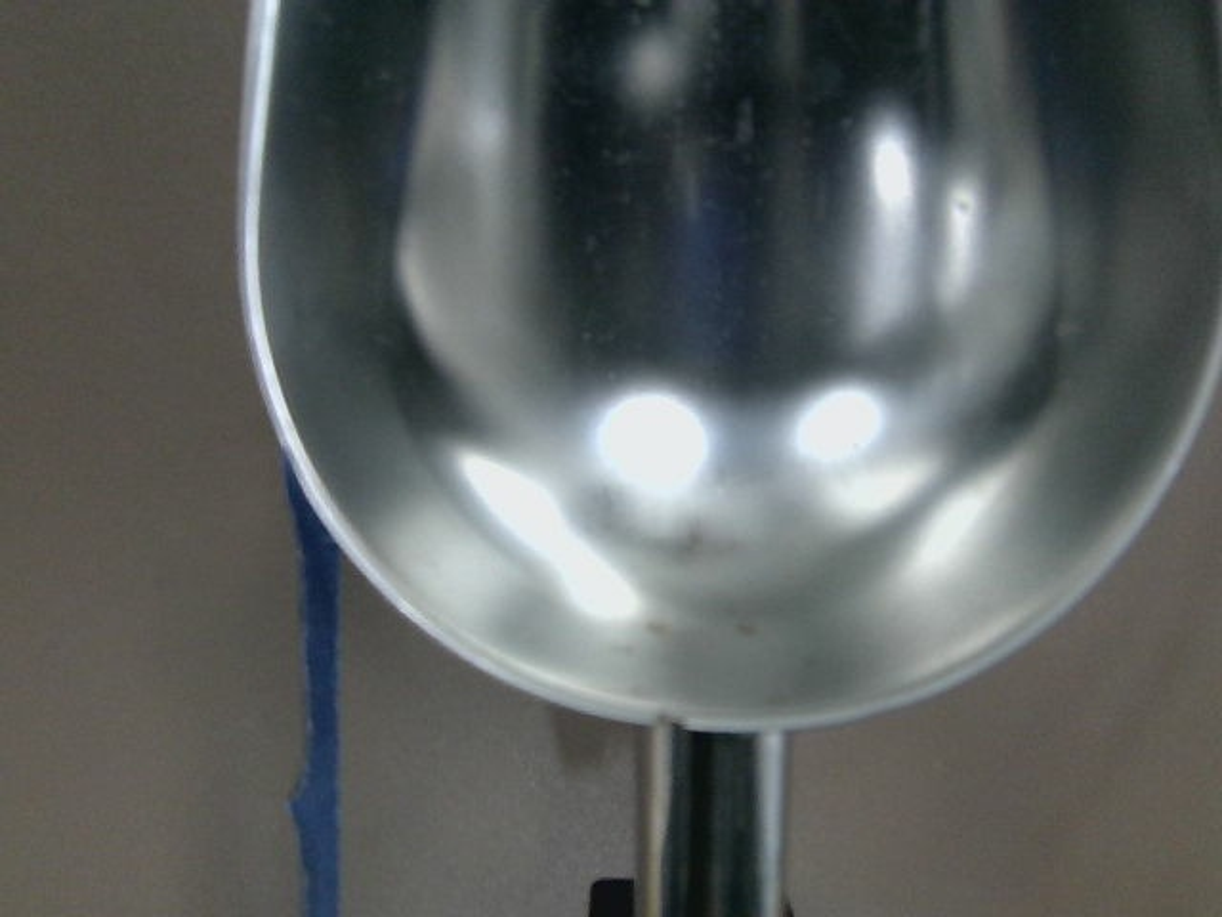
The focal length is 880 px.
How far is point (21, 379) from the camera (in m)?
0.143
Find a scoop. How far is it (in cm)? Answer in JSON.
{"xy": [732, 358], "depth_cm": 12.3}
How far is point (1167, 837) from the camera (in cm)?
19.0
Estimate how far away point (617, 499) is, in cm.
11.9
